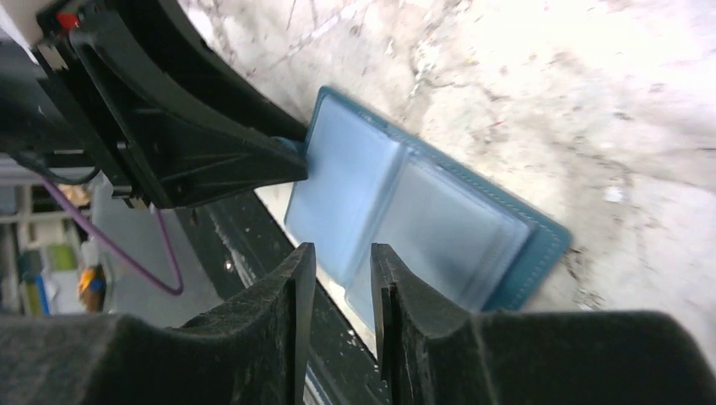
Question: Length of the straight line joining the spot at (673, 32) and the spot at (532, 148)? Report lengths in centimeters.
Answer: 5.4 centimeters

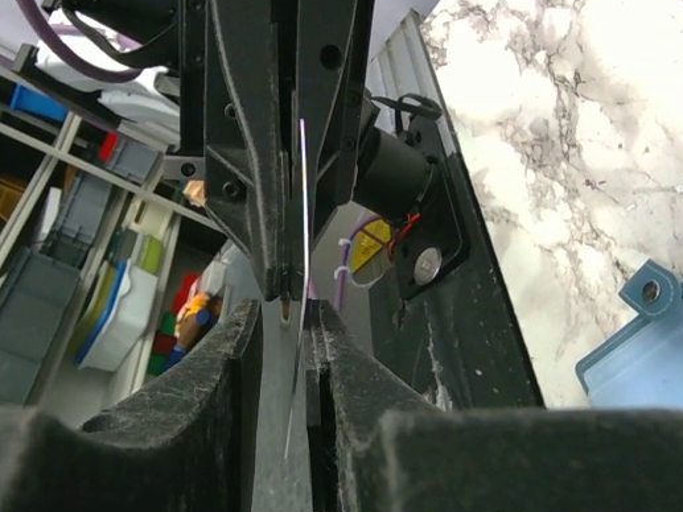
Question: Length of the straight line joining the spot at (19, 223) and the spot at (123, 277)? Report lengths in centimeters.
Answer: 48.9 centimeters

